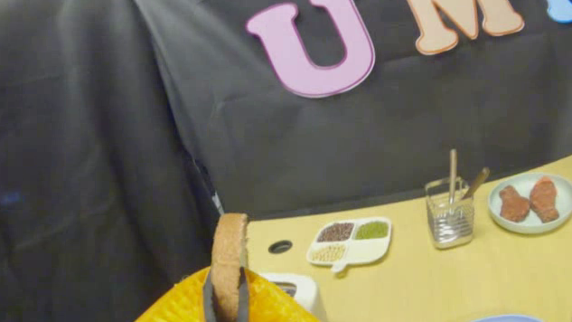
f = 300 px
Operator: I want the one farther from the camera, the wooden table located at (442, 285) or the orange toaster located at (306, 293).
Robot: the wooden table
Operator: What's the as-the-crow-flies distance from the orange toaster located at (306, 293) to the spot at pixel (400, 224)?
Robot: about 17.2in
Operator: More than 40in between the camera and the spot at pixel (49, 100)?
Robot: no
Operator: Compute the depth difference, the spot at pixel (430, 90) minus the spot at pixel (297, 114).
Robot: about -5.2in
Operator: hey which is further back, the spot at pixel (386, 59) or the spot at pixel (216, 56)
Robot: the spot at pixel (216, 56)
